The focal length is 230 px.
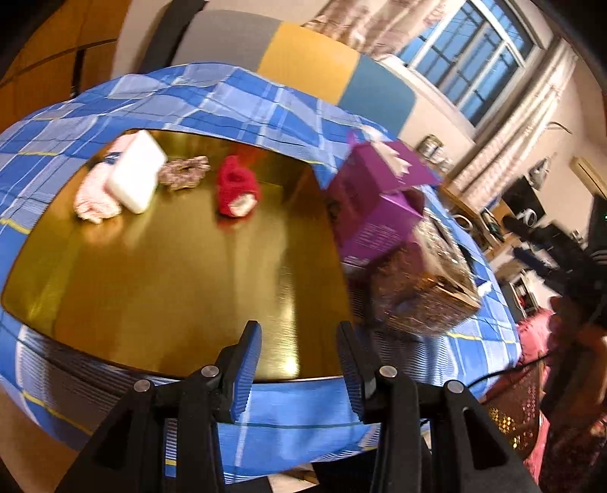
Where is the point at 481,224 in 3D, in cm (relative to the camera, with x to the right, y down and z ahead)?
(149.1, -33.1, 144.1)

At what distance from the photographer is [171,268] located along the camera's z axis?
191 millimetres

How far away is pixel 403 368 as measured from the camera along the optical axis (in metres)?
0.225

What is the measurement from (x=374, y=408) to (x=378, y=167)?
0.194 m

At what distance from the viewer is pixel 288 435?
147 mm

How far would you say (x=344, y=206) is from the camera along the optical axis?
0.223 meters

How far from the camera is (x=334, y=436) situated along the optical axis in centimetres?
15.6

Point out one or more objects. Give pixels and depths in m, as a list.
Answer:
- glitter box [425,288]: 0.185 m
- white sponge-like block [137,176]: 0.188 m
- red sock [237,190]: 0.235 m
- patterned scrunchie [186,171]: 0.241 m
- blue checked cloth [266,114]: 0.528 m
- purple box [376,197]: 0.179 m

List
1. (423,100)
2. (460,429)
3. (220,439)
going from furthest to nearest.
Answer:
(423,100) → (220,439) → (460,429)

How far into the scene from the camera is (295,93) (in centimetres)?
68.2

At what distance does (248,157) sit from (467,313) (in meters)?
0.337

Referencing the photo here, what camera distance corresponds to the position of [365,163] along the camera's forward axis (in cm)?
20.4

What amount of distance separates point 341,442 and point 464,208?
55.12 inches

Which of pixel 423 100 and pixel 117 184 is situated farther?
pixel 423 100

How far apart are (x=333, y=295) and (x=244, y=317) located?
0.079m

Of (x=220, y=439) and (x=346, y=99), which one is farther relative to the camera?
(x=346, y=99)

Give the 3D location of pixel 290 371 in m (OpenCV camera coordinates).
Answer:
(-0.006, 0.088, 0.180)

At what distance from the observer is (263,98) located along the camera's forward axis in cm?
53.9
